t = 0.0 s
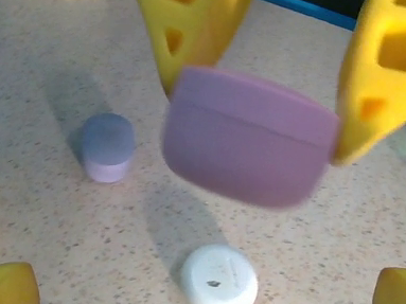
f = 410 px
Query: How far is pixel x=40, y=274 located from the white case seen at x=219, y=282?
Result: 111 millimetres
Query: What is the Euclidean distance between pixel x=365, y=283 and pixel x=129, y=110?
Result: 244 millimetres
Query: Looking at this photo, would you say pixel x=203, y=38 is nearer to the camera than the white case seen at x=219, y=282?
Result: yes
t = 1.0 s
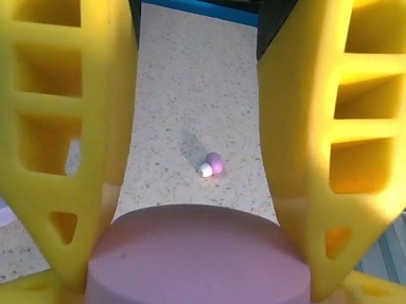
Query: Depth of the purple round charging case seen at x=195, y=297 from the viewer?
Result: 61 millimetres
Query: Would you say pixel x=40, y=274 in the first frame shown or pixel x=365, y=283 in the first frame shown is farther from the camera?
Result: pixel x=365, y=283 in the first frame shown
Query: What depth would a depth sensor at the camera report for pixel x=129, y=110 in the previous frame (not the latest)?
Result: 384 millimetres
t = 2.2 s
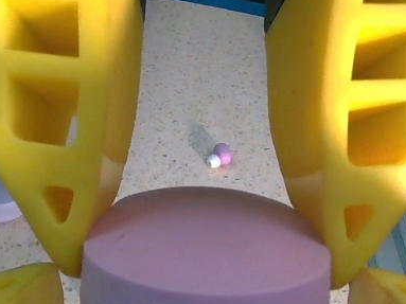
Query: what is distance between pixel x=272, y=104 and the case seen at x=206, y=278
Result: 51 millimetres
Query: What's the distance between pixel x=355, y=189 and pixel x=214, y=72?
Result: 433 millimetres
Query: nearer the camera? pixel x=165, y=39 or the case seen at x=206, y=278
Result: the case seen at x=206, y=278
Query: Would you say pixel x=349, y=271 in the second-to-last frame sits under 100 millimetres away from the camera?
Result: yes
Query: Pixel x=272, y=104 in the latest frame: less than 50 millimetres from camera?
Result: no
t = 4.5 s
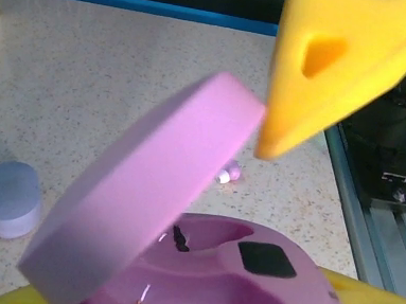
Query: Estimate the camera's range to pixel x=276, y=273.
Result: 67 millimetres
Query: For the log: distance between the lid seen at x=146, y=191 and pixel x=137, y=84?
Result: 439 millimetres
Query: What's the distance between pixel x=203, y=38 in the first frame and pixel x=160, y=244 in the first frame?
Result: 215 millimetres
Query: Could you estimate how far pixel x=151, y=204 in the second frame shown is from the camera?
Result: 340 millimetres
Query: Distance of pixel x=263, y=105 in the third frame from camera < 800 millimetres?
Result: yes
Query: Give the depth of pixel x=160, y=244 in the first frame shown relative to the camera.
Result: 292 millimetres
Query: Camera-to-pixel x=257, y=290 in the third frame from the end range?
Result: 65 millimetres
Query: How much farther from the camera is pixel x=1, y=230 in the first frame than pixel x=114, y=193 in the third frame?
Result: 195 millimetres
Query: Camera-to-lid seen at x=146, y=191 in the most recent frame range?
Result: 46 millimetres
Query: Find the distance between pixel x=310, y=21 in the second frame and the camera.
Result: 69 millimetres
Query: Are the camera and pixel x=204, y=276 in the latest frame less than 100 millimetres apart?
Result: yes
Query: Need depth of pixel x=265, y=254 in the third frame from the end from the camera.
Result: 76 millimetres
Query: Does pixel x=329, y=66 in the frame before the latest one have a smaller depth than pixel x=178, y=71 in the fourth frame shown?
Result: yes
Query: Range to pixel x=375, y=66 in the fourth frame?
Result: 53 millimetres
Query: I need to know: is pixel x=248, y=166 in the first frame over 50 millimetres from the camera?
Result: yes
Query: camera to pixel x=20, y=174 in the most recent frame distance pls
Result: 303 millimetres
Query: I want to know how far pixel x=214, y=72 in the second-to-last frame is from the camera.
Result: 486 millimetres
